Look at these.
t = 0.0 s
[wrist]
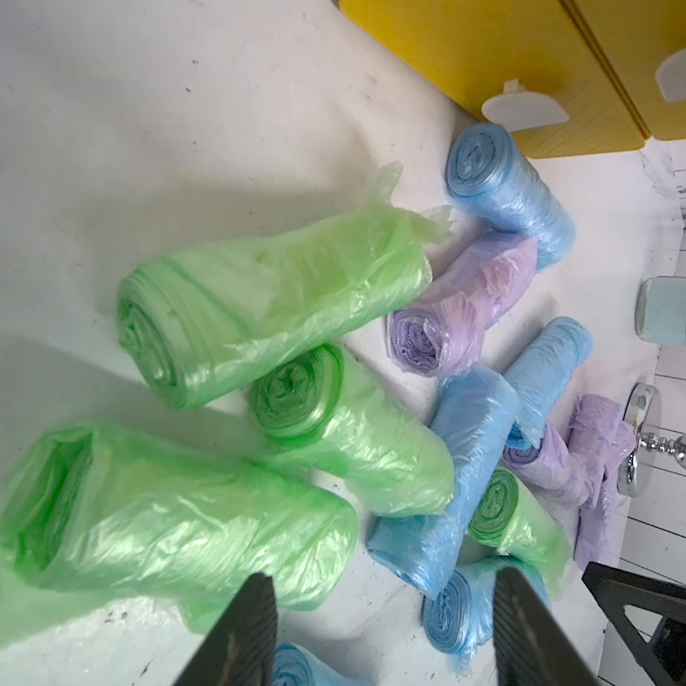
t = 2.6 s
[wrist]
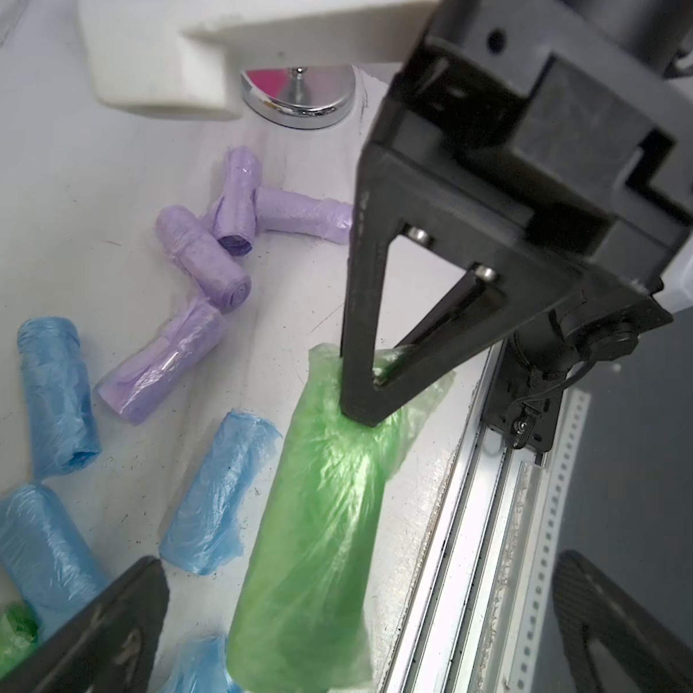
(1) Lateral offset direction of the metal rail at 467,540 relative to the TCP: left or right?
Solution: Right
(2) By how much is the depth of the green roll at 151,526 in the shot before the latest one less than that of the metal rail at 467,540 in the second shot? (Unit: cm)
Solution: 21.0 cm
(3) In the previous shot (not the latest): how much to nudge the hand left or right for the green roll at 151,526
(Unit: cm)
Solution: Left: 5.5 cm
